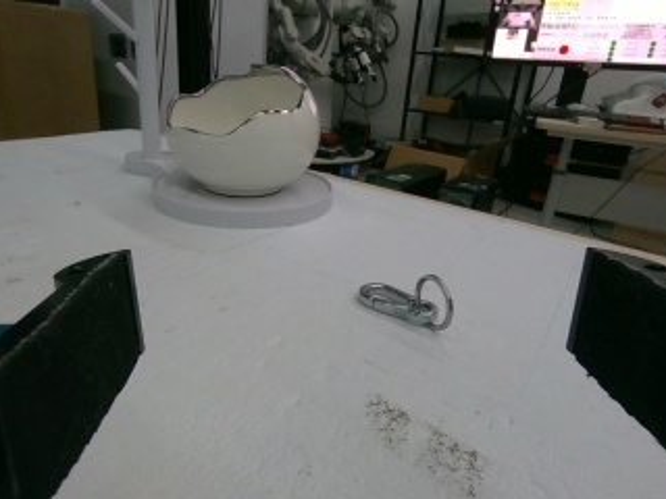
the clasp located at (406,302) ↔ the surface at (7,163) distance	47.5 centimeters
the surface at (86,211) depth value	36.4 centimeters
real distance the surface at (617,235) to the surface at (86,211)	195.5 centimeters
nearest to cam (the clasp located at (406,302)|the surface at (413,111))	the clasp located at (406,302)
